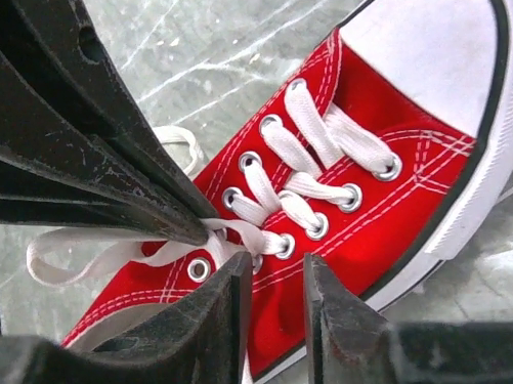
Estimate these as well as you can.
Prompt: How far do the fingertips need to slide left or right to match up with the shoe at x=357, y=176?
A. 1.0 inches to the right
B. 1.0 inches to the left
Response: A

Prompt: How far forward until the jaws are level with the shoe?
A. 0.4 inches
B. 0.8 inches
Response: B

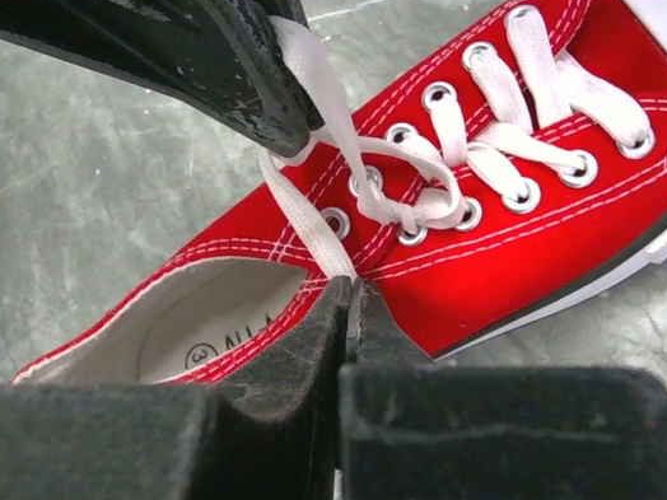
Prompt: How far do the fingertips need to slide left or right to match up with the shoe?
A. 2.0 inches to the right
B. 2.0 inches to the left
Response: A

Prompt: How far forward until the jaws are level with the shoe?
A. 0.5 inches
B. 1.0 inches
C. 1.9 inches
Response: B

